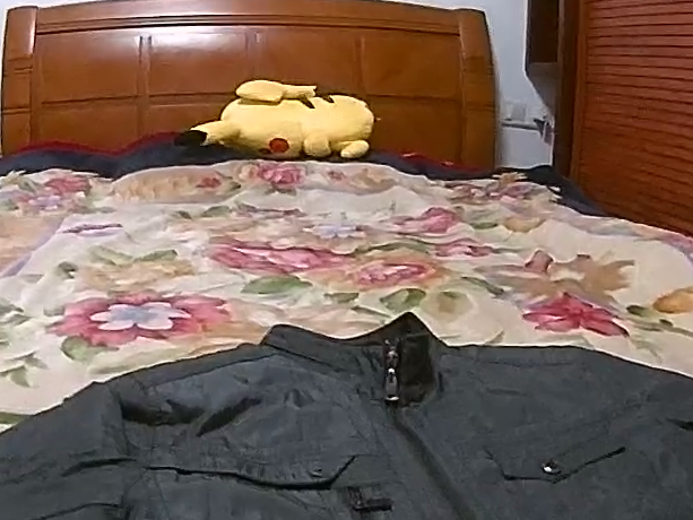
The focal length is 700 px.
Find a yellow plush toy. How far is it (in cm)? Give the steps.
Pixel: (286, 124)
Edges: (221, 113), (373, 130)
Apparent size = √((373 - 221)² + (130 - 113)²) = 153 px
True size ≈ 40.4 cm
Depth = focal length · true size / apparent size = 700 · 40.4 / 153 = 184.8 cm
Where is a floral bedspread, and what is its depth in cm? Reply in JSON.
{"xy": [172, 280], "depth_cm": 95.7}
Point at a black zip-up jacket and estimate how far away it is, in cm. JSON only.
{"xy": [286, 461], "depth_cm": 49.9}
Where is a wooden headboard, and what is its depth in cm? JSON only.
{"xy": [240, 54], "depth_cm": 188.6}
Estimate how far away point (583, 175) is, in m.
1.695
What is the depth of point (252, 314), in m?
0.826
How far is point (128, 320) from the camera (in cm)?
80.8
